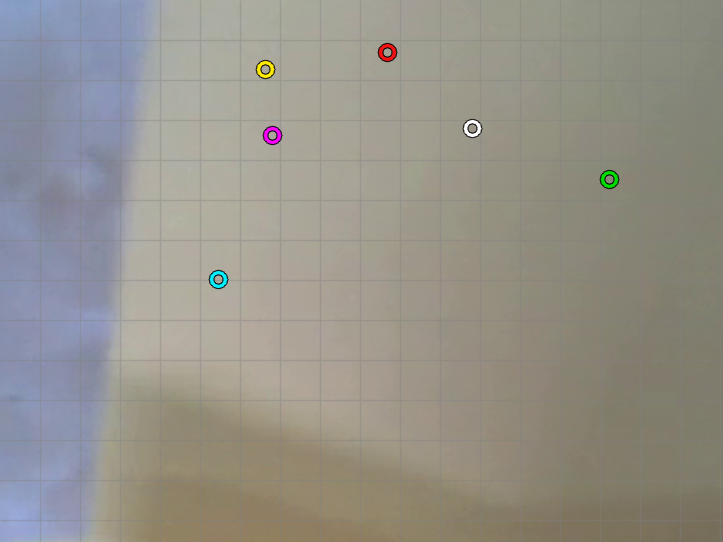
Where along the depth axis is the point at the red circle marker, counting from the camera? about 4.2 inches
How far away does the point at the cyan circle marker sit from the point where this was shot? about 4.8 inches
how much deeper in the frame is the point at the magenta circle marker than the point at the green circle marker about 0.8 inches
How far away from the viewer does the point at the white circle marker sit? about 4.0 inches
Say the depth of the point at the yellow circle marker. about 4.5 inches
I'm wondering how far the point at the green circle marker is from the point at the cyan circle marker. about 2.0 inches
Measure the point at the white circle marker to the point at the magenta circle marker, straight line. about 1.0 inches
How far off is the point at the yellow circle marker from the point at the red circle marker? about 0.6 inches
